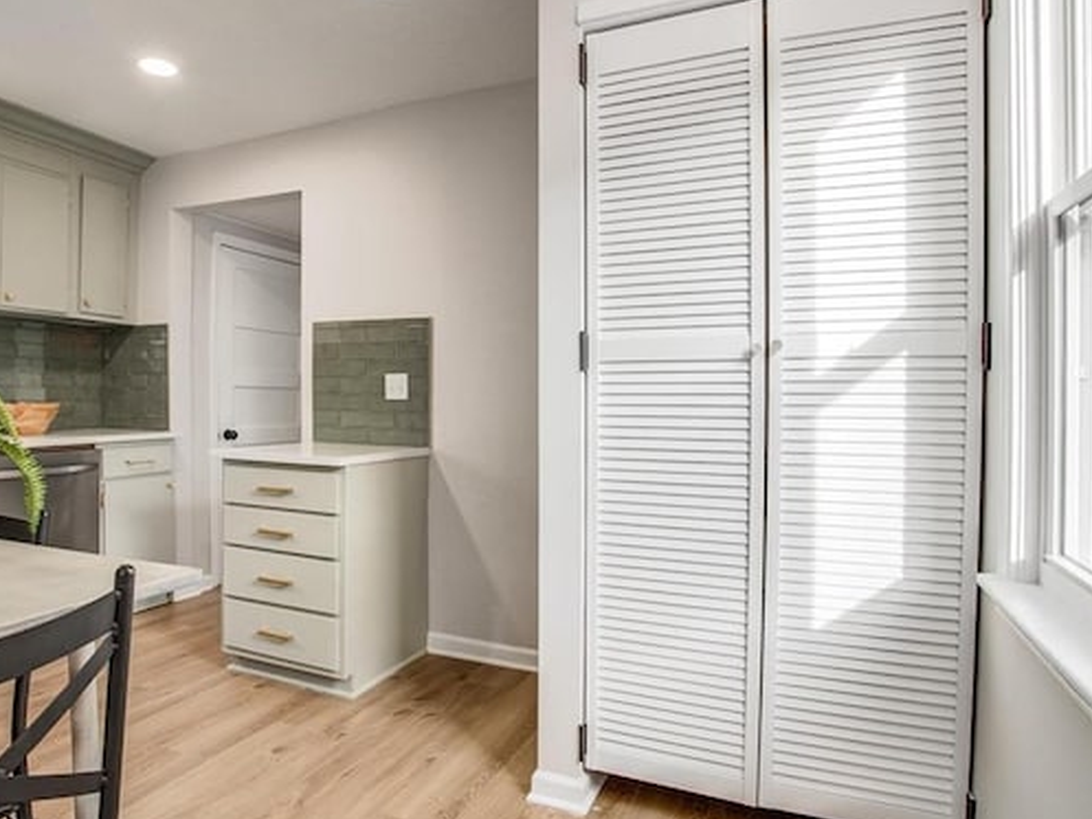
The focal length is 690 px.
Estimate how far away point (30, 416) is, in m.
3.30
